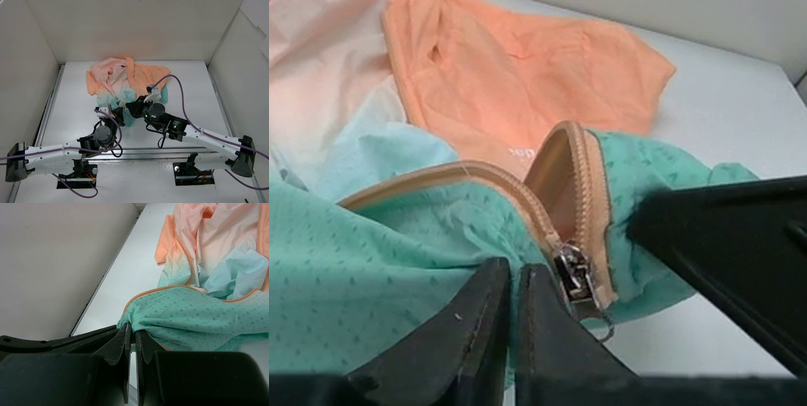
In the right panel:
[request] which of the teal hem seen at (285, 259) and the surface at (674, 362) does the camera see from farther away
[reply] The surface at (674, 362)
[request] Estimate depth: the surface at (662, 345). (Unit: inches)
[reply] 19.5 in
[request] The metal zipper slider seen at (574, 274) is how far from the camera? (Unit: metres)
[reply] 0.152 m
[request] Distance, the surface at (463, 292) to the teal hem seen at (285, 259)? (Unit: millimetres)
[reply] 80 mm
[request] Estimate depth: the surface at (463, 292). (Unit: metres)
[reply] 0.117 m
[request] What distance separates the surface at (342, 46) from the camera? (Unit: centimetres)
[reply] 55.1 cm
